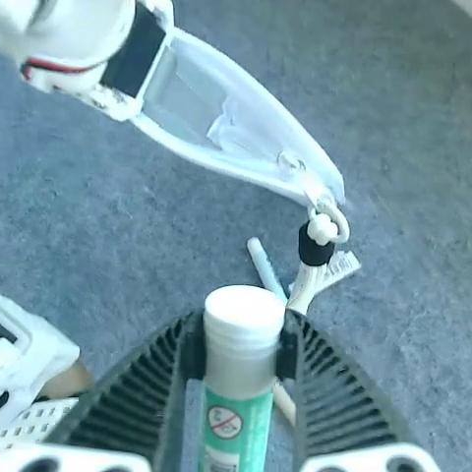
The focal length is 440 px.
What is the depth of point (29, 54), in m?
0.147
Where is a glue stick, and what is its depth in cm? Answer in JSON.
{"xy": [244, 317], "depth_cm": 11.4}
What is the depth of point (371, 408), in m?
0.088
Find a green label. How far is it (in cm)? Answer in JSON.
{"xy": [237, 425], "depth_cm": 12.3}
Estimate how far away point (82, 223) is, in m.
0.370
